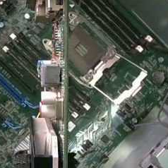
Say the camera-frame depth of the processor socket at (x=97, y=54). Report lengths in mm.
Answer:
The camera is 429 millimetres from the processor socket at (x=97, y=54).
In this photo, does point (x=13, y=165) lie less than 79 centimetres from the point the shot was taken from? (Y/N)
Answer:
Y.
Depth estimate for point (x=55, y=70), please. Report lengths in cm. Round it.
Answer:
13 centimetres from the camera.
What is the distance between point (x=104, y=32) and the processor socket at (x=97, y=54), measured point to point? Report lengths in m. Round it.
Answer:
Around 0.04 metres.
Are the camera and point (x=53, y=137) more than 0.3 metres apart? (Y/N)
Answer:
N.
